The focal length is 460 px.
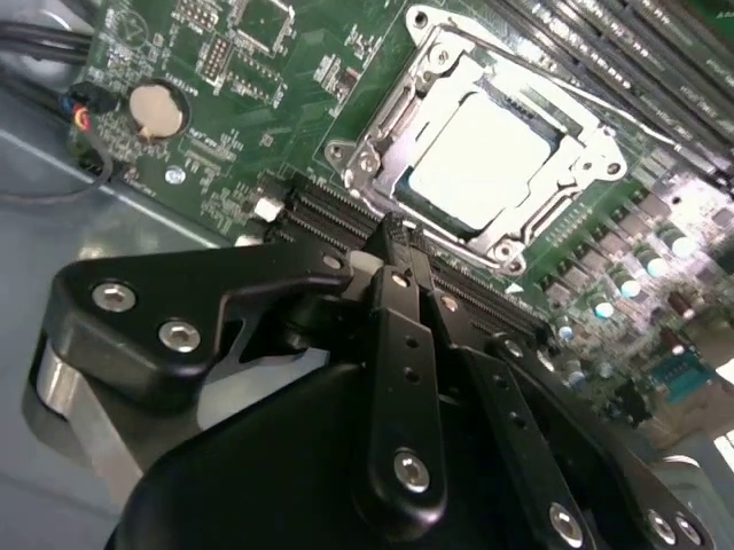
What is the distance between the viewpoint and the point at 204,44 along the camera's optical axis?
162 mm

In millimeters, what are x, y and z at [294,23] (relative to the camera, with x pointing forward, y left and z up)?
(157, 25, 87)

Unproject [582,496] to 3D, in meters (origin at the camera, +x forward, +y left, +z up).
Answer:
(0.089, -0.043, -0.044)

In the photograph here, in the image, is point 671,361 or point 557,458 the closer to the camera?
point 557,458

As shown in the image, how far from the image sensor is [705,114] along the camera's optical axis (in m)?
0.16

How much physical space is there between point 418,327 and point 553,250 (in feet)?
0.41

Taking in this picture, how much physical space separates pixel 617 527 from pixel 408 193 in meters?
0.13

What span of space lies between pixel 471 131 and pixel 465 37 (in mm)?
31

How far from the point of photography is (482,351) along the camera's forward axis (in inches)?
4.40

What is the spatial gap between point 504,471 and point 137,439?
0.06 meters

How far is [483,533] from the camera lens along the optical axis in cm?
6.5

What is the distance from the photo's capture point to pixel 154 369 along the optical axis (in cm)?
6.4

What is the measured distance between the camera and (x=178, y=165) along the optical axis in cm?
18.9

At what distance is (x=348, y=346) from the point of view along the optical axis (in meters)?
0.11

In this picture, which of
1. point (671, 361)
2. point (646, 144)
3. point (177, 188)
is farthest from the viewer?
point (671, 361)

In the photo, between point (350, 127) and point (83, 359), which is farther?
point (350, 127)

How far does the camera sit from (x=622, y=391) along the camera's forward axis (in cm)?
24.0

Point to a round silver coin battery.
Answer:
(157, 109)
